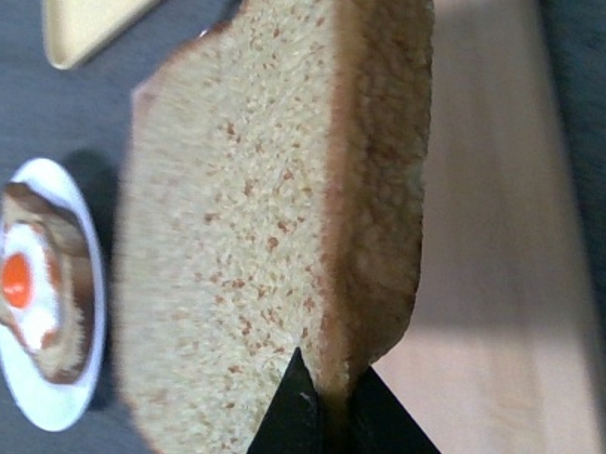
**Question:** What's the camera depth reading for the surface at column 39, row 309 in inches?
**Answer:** 16.1 inches

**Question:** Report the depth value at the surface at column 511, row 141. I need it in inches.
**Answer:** 7.6 inches

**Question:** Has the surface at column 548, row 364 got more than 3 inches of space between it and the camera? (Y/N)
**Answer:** Y

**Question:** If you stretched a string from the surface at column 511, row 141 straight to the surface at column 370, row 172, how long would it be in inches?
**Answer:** 5.0 inches

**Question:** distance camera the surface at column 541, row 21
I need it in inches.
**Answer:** 7.7 inches

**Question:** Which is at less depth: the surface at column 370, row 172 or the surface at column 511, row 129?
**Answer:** the surface at column 370, row 172

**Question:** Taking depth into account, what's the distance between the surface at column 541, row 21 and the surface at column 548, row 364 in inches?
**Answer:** 4.3 inches

